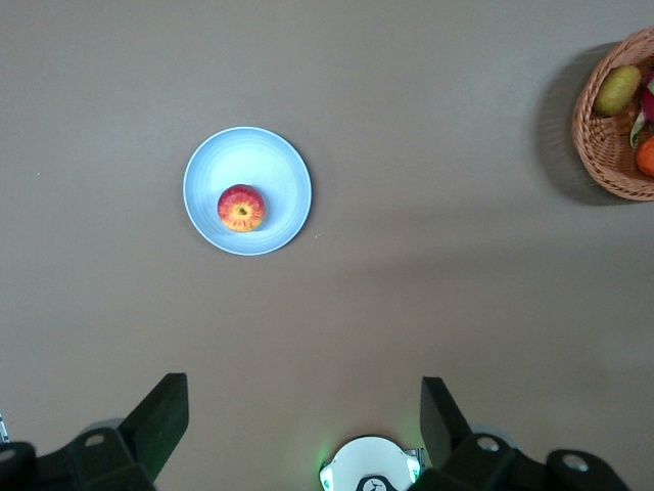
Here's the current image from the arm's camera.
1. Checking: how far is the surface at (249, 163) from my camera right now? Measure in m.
0.625 meters
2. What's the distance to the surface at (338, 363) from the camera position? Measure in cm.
70.9 centimeters
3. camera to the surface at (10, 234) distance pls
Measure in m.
0.645 meters
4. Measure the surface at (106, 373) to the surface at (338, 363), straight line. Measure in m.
0.415 meters
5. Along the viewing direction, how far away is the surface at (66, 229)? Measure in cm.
64.5 centimeters
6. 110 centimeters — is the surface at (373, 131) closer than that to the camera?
yes
